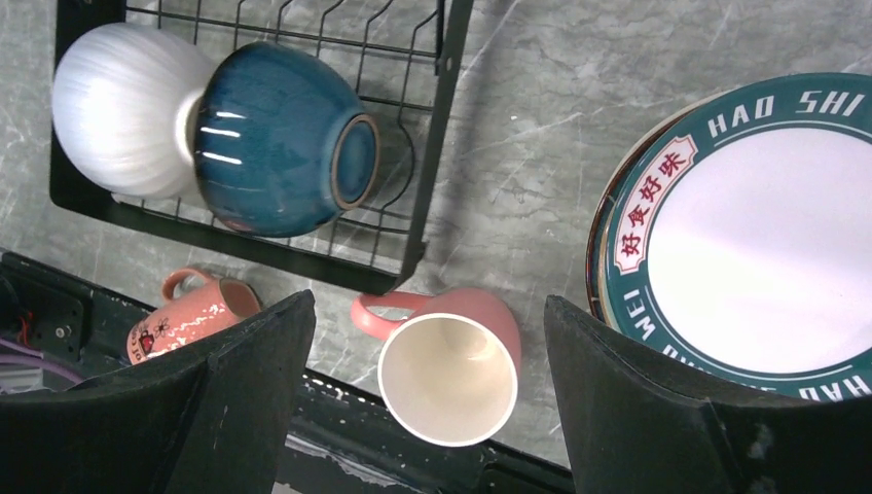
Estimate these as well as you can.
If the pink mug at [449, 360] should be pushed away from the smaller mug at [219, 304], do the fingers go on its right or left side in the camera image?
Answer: left
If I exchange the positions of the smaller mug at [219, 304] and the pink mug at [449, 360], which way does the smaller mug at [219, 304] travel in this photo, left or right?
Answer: right
